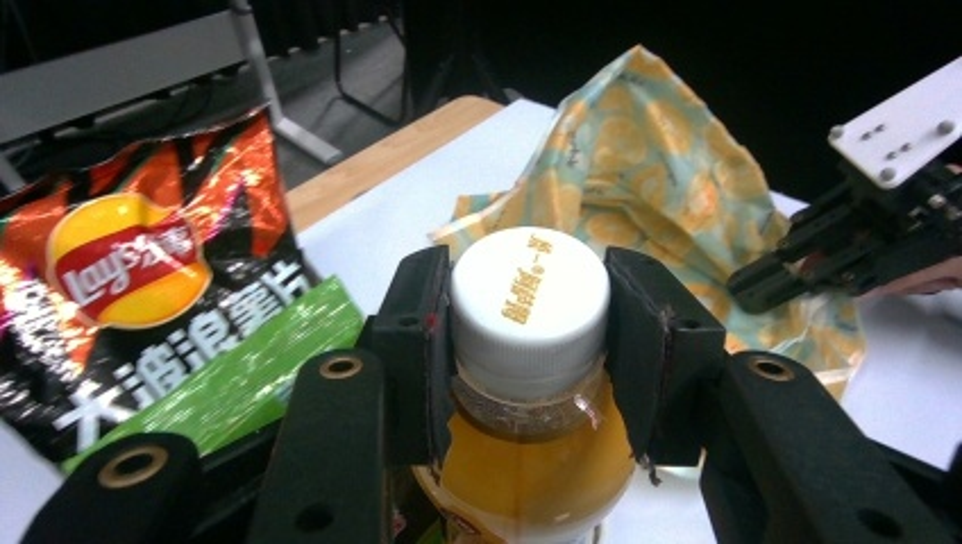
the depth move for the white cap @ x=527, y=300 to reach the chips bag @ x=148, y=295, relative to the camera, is farther
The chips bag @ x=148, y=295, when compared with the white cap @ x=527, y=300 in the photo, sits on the left.
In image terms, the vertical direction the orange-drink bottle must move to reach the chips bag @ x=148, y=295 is up.
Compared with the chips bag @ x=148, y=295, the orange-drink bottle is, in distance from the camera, closer.
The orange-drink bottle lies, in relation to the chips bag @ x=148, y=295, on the right side of it in the image.
